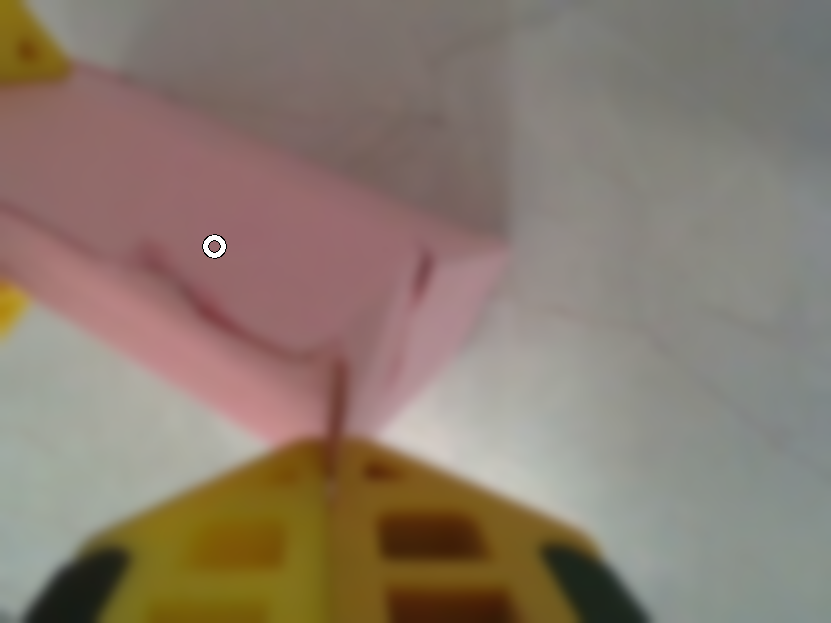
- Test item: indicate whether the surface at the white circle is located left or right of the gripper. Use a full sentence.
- In this image, the surface at the white circle sits on the gripper's left.
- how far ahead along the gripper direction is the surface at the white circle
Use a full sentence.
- Only counting the approach direction, the surface at the white circle is forward of the fingertip plane by 0.035 m.
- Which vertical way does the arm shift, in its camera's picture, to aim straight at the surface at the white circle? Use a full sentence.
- To be aimed dead at the surface at the white circle, I should move in my camera view up.
